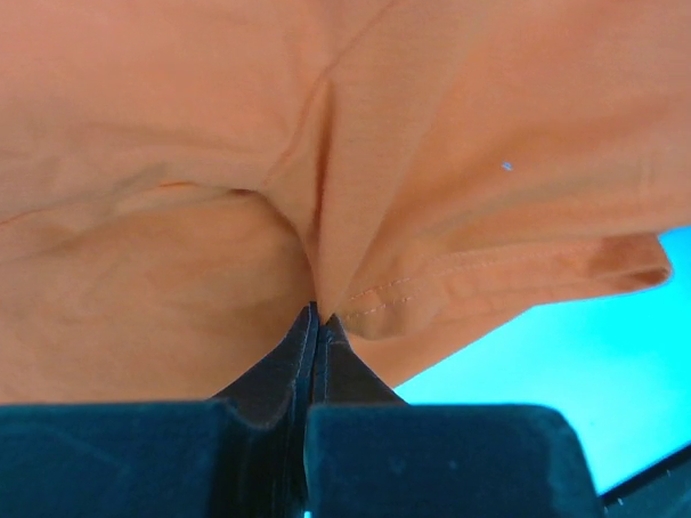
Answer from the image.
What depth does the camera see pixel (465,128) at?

around 15 cm

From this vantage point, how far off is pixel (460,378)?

around 20 cm

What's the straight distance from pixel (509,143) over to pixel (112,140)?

around 12 cm

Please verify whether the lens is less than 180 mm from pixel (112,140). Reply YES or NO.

YES

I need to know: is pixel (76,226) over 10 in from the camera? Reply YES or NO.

NO

